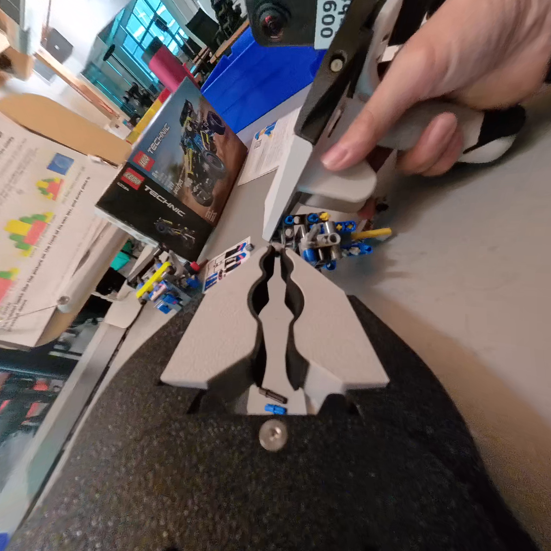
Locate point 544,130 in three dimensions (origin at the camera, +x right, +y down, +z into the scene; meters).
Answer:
(0.168, -0.090, 0.144)

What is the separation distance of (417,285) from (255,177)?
304 millimetres

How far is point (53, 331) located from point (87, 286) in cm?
7.0

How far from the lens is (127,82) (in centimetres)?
488.0

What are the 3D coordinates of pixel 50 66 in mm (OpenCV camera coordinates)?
(-4550, -4243, 4728)

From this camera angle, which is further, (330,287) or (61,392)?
(61,392)

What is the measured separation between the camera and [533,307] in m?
0.11

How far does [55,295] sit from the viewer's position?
12.38 inches

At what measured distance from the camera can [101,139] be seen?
1.245 feet

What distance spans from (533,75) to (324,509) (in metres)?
0.21

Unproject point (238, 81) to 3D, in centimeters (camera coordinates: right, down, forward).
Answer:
(-7.1, -37.1, 44.5)

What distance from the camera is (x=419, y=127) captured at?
0.471 feet

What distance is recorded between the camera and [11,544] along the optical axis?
0.992ft

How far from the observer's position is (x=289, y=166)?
13.9cm

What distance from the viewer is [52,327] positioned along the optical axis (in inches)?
12.23

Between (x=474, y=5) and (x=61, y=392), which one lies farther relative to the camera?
(x=61, y=392)

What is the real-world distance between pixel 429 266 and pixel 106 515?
175 mm

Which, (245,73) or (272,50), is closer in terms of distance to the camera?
(272,50)

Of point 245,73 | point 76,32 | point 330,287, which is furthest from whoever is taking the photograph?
point 76,32

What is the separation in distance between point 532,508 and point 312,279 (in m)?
0.12

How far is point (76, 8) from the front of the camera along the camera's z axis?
472.9 centimetres

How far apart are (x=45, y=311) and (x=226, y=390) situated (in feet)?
1.23

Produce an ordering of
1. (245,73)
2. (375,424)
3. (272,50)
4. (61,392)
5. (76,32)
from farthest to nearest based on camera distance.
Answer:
1. (76,32)
2. (61,392)
3. (245,73)
4. (272,50)
5. (375,424)
